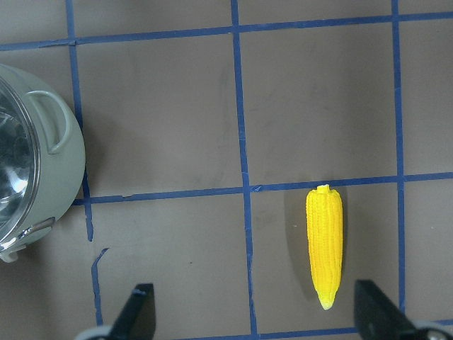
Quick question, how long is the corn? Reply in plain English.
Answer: It's 18.5 cm long.
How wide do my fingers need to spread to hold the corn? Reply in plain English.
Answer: Roughly 4.6 cm.
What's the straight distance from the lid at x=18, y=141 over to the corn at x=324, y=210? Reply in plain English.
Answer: Just about 43.8 cm.
